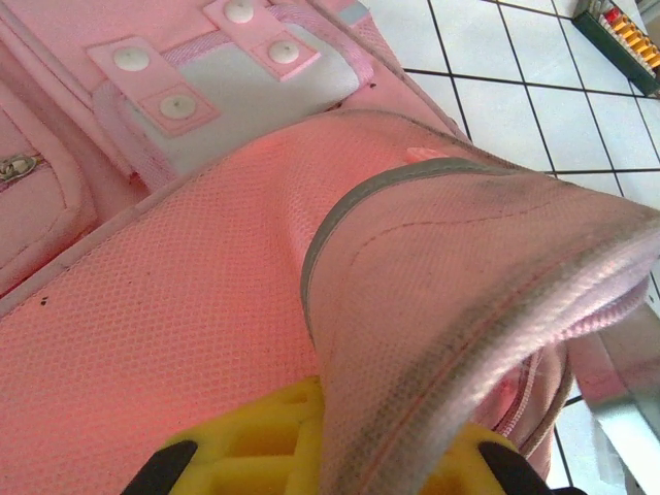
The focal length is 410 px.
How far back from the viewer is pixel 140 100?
19.2 centimetres

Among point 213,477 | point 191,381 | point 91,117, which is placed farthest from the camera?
point 91,117

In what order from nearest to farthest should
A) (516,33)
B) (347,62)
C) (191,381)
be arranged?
(191,381) → (347,62) → (516,33)

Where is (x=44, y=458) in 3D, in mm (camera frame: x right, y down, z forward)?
(-84, 62, 120)

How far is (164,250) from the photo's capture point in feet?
0.50

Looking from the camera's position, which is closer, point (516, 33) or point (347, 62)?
point (347, 62)

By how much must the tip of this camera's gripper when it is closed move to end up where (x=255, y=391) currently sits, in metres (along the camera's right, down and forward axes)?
(-0.026, 0.014, 0.044)

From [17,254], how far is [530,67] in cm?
47.6

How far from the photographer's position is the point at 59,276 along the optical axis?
0.14 m

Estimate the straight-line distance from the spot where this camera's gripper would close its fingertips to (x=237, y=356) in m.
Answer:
0.06

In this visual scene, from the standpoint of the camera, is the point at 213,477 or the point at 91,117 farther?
the point at 91,117

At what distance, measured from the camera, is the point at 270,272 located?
0.520ft

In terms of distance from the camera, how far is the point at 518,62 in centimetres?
42.6

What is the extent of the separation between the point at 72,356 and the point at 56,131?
0.400ft

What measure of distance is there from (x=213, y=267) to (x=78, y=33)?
13.6cm

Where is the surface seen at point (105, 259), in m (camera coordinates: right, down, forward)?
(-0.081, 0.003, 0.147)

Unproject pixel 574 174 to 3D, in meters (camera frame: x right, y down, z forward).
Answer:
(0.252, -0.077, 0.413)

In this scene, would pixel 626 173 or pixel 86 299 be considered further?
pixel 626 173

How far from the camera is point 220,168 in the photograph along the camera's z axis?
17.2 centimetres

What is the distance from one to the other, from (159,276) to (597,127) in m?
0.50

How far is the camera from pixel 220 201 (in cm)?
16.7

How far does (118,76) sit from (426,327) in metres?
0.20

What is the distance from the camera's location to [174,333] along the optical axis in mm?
140

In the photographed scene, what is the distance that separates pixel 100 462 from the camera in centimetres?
12.3

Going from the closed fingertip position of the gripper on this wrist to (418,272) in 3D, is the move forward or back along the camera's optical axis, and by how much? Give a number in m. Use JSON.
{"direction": "back", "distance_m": 0.023}

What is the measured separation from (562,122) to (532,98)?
44mm

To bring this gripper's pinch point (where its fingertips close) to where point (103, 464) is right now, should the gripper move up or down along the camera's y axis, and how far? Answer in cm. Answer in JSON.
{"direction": "down", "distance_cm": 3.1}
